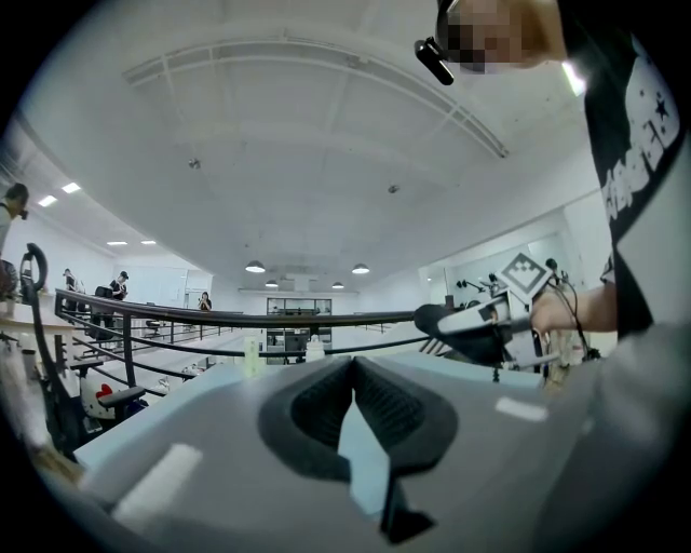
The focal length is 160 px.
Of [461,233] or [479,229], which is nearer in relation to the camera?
[479,229]

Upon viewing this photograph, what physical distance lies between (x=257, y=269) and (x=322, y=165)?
9.725ft

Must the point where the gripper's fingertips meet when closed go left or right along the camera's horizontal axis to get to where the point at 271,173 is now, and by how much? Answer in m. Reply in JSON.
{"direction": "left", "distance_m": 1.493}

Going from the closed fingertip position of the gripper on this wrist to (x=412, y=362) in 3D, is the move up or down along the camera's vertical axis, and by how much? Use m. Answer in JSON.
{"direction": "down", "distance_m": 0.442}

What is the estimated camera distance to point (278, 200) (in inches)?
133.01

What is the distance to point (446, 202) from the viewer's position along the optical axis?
3.210 meters

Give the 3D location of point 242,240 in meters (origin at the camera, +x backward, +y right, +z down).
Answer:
(-4.557, -3.376, -1.144)

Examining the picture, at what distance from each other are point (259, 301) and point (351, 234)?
4.836 metres

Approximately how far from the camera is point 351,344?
7666mm

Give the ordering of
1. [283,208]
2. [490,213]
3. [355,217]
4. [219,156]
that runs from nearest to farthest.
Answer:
[219,156]
[490,213]
[283,208]
[355,217]

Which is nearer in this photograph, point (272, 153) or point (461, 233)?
point (272, 153)

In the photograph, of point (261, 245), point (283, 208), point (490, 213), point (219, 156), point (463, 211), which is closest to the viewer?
point (219, 156)

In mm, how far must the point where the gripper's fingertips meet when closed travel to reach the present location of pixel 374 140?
3071

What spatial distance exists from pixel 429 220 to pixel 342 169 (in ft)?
7.926

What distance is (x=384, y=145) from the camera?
224.4 cm

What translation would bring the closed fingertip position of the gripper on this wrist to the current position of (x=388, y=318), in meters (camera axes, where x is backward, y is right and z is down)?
(-1.049, 0.278, 0.254)

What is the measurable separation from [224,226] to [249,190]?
1621mm

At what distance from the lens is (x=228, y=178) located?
2.507 meters

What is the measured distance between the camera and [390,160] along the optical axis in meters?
2.539

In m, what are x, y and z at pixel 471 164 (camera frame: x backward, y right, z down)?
(-2.388, 2.406, -2.208)

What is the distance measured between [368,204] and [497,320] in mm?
4021

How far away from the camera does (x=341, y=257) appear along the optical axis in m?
6.523

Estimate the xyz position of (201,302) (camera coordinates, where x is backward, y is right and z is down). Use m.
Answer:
(-3.904, -4.472, 0.806)

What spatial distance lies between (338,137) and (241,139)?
1565 mm

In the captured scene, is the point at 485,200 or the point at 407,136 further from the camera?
the point at 485,200

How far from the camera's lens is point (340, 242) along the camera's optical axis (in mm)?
5455

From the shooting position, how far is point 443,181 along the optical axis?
2.915 m
